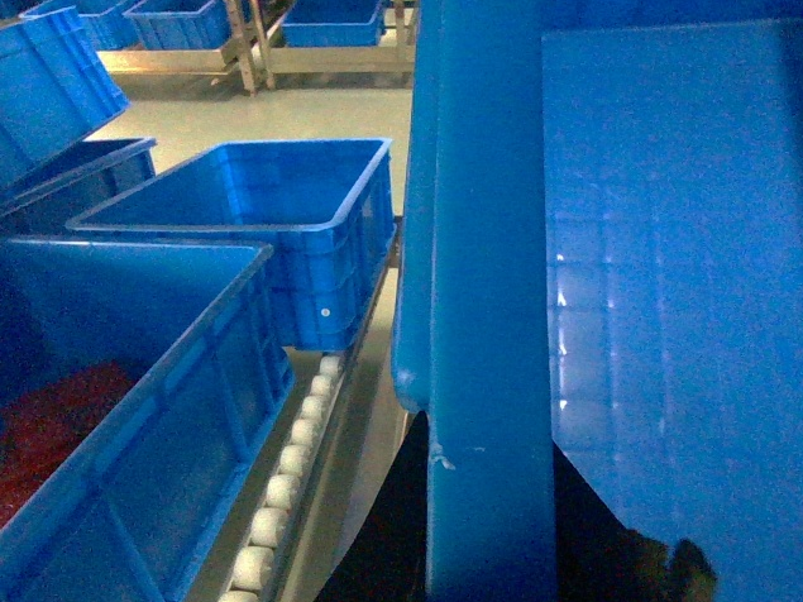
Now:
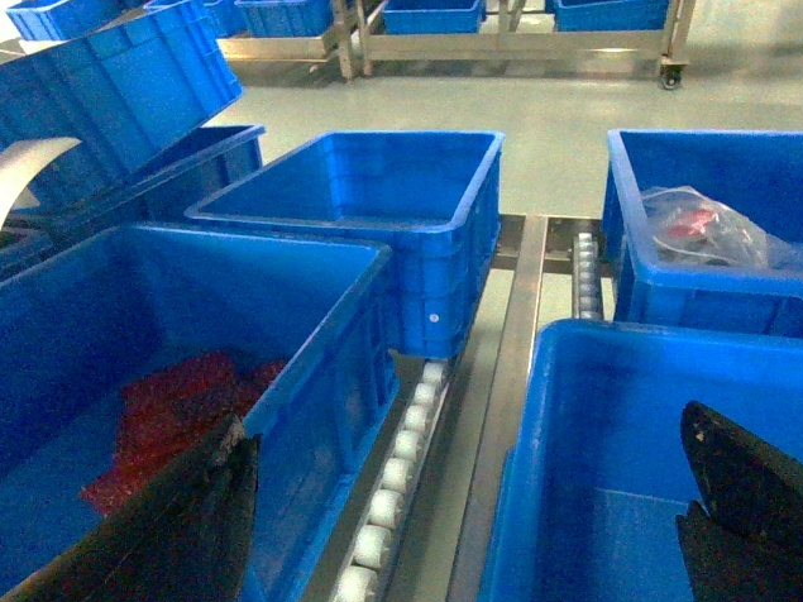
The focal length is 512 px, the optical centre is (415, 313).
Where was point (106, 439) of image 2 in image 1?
out of view
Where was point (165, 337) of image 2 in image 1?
[53, 353]
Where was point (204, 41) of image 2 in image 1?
[82, 52]
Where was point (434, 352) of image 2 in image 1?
[329, 344]
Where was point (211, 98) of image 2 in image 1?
[94, 110]
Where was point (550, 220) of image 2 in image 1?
hidden
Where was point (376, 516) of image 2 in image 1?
[271, 499]
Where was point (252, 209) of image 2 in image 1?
[142, 220]
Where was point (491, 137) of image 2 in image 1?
[379, 142]
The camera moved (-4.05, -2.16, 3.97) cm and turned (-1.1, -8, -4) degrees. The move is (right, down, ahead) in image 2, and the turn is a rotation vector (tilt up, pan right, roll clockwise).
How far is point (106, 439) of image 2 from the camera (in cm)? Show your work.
In image 1: out of view, so can't triangulate
Estimated depth ≈ 50.7 cm
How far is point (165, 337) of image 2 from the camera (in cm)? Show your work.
In image 1: (53, 353)
Lens distortion: small
Without the rotation = (53, 353) rotated by (1.1, 8, 4) degrees = (150, 319)
Shift in y = 319 − 337 = -18 px
Pixels from centre = 319 − 313 = 6 px
Depth = (focal length × move down − pixels from centre × move ahead) ÷ shift = (512 × (-2.16) − 6 × 3.97) ÷ (-18) = (-1105.92 − 23.82) ÷ (-18) = -1129.74 ÷ (-18) = 62.8 cm
